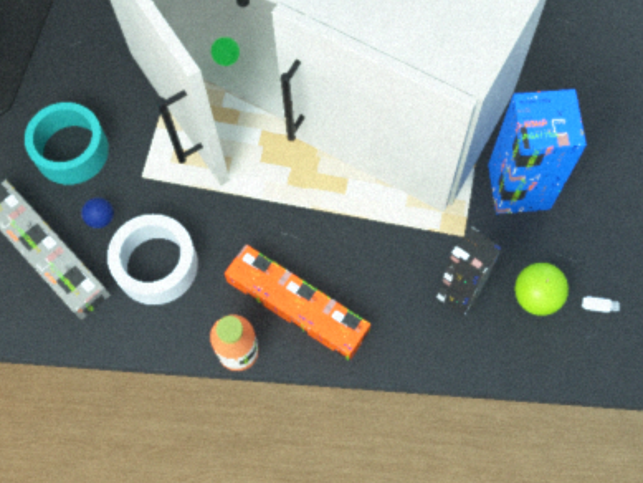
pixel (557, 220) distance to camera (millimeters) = 1276
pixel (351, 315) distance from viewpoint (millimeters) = 1199
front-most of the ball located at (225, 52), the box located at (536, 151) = box
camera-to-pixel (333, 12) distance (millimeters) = 1039
